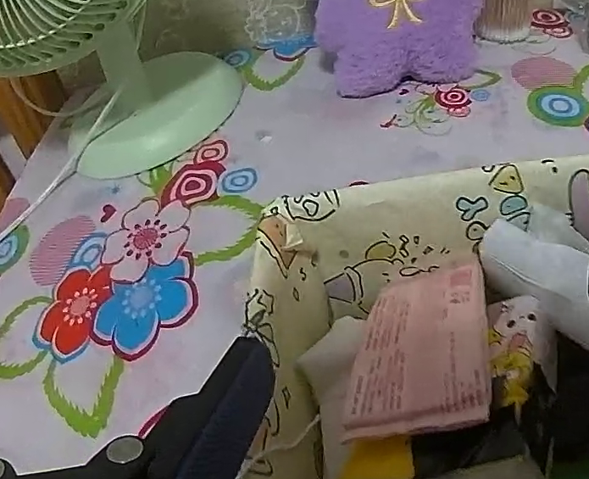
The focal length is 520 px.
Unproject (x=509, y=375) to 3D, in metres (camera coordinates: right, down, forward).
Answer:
(0.055, 0.037, 0.127)

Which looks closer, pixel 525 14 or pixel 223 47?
pixel 525 14

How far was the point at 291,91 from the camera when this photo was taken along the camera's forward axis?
17.14 inches

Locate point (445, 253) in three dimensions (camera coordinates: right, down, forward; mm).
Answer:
(58, 6, 195)

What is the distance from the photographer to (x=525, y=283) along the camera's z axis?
0.525ft

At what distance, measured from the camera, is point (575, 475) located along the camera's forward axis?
13.9cm

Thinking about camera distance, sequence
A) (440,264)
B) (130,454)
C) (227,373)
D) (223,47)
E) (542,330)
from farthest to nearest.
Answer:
(223,47), (440,264), (542,330), (227,373), (130,454)

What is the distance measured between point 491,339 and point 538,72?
322 mm

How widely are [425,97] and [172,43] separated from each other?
28.9 centimetres

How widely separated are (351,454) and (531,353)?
0.057 metres

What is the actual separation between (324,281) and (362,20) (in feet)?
0.797

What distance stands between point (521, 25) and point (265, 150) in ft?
0.860

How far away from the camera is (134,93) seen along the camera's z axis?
420 millimetres

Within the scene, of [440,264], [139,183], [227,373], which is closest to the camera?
[227,373]

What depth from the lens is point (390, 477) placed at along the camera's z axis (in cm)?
11.7

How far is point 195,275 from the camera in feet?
1.031

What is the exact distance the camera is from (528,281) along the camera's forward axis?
15.9cm

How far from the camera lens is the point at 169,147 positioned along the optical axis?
402 millimetres

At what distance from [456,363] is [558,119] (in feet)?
0.908

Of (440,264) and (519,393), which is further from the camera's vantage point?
(440,264)

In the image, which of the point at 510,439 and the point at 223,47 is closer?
the point at 510,439

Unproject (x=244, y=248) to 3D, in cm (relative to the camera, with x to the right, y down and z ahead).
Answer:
(-3.1, 0.6, 31.8)

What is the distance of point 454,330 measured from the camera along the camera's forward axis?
0.144m
